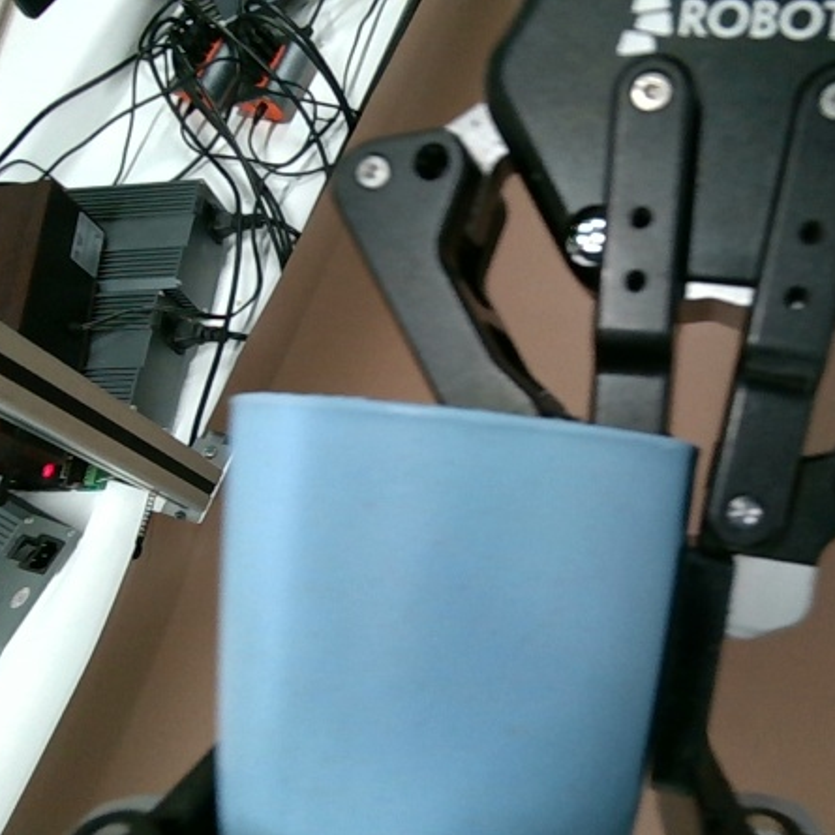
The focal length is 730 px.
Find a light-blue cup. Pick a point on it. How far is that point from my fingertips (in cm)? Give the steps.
Where the fingertips would meet: at (472, 731), depth ~ 16.4 cm
Light-blue cup: at (447, 584), depth ~ 9.3 cm
Forward = object depth - fingertip depth = 9.3 - 16.4 = -7.1 cm
Right of the fingertips ~ 0.1 cm
Down from the fingertips ~ -4.6 cm
Distance = sqrt(forward**2 + right**2 + down**2) = sqrt((-7.1)**2 + 0.1**2 + (-4.6)**2) = 8.5 cm
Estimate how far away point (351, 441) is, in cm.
9.2
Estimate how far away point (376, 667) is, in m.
0.094
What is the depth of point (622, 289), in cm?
11.1
